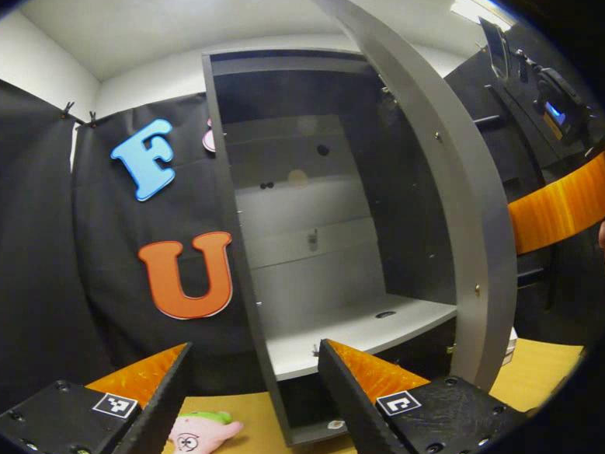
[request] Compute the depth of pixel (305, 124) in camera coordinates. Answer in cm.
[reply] 63.7 cm or so.
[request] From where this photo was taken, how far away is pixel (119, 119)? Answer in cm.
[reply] It's about 70.0 cm away.
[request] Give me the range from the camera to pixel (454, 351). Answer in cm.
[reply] About 34.9 cm.
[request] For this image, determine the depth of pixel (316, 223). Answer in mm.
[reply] Around 587 mm.
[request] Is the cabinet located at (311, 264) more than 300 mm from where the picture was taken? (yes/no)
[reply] yes
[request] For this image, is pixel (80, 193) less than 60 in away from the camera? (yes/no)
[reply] yes
